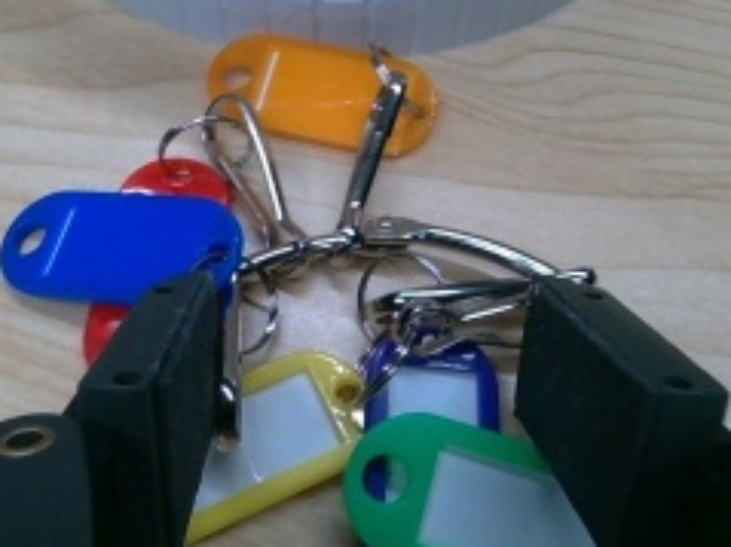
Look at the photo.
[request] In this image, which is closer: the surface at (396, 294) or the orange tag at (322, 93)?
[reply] The surface at (396, 294) is nearer the lens.
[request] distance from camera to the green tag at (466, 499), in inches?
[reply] Close to 3.7 inches.
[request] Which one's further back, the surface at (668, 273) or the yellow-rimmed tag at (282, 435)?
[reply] I think the surface at (668, 273).
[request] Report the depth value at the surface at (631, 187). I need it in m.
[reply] It's about 0.135 metres away.
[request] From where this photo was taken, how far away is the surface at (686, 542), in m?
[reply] About 0.072 metres from the camera.
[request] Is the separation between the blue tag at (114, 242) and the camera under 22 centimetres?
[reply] Yes
